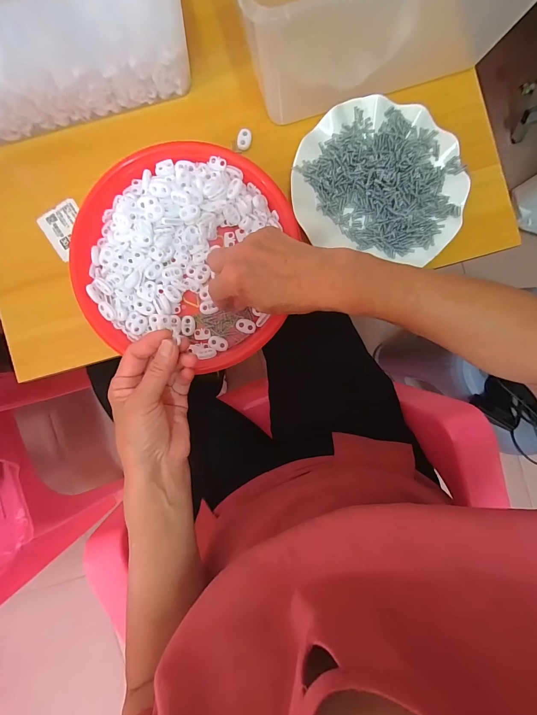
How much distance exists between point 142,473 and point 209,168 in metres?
0.31

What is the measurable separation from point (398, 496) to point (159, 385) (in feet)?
0.86

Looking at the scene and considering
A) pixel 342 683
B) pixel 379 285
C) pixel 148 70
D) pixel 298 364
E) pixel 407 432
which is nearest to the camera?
pixel 342 683

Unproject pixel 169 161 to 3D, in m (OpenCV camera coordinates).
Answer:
(-0.105, -0.209, 0.335)

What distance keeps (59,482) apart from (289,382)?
0.79 meters

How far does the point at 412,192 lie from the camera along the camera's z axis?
34.3cm

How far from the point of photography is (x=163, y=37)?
0.29 m

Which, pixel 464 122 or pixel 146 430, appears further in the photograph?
pixel 464 122

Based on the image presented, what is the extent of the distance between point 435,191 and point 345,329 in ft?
0.70

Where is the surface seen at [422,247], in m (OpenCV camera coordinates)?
(0.165, -0.118, 0.338)

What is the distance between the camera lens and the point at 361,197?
13.61 inches

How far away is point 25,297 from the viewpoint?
378 mm

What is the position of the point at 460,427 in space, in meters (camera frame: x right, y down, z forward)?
(0.220, 0.081, 0.362)

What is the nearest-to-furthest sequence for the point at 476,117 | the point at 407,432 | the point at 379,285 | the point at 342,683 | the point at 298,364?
the point at 342,683 → the point at 379,285 → the point at 476,117 → the point at 407,432 → the point at 298,364

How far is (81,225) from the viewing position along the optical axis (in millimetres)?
336

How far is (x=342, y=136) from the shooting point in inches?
13.32

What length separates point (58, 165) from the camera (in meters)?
0.42

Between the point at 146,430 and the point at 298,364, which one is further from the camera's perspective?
the point at 298,364

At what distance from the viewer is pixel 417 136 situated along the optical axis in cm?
33.8

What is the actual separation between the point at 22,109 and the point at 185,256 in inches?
8.21

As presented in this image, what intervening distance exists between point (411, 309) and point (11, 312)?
0.42 m

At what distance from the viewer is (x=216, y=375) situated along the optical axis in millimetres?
807
